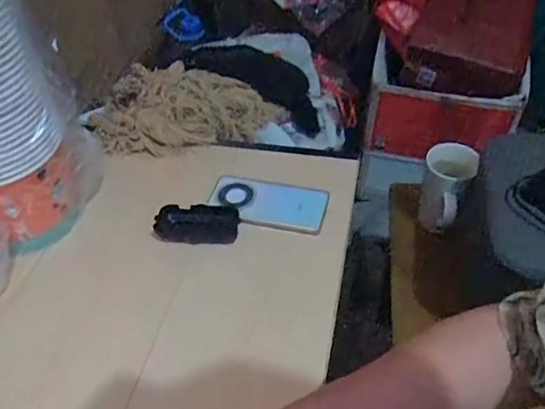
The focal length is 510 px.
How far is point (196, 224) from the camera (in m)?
0.684
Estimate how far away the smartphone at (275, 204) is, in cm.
72.9
